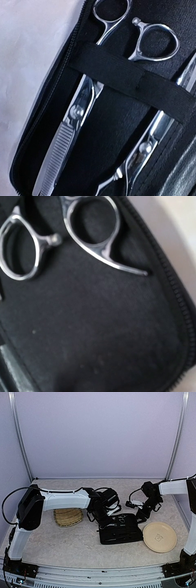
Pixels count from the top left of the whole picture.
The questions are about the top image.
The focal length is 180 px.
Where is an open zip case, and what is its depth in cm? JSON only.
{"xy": [112, 129], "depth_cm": 10.8}
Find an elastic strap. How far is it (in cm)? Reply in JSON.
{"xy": [132, 80], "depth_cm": 10.0}
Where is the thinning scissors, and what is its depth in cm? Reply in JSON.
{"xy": [70, 146], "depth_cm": 10.5}
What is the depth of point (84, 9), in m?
0.097
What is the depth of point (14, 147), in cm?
12.3
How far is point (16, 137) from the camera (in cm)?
12.2
